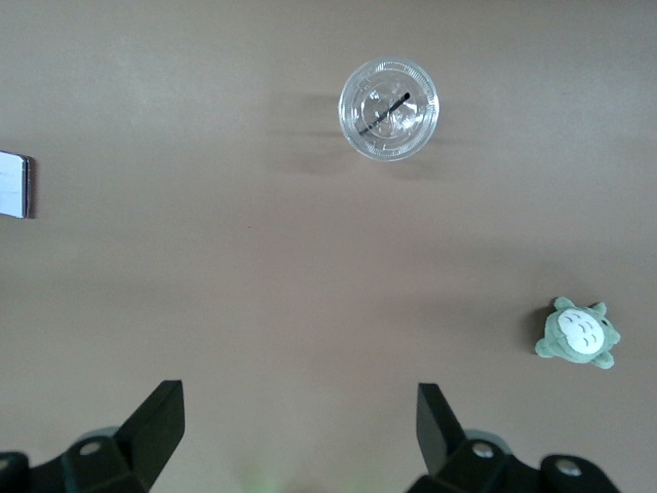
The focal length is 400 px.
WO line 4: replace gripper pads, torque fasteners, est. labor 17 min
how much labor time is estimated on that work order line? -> The estimated labor is 17 min.
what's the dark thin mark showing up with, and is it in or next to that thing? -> The dark thin mark shows up within the outline of the clear round cup.
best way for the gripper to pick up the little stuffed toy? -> Gentle squeeze around the body.
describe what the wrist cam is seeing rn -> A plain, pale surface with a few things spread far apart on it. There's a clear round cup near the top, a small grey-green plush with a white belly at the right, and a flat pale object with a dark edge cut off at the left. Two black gripper fingers show at the bottom.
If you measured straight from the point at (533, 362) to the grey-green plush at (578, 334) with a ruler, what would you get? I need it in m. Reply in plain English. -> Roughly 0.098 meters.
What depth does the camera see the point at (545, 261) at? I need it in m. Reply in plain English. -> Roughly 0.563 meters.
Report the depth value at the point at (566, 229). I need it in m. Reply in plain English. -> The camera is 0.552 meters from the point at (566, 229).
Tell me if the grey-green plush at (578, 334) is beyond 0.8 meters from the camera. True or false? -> False.
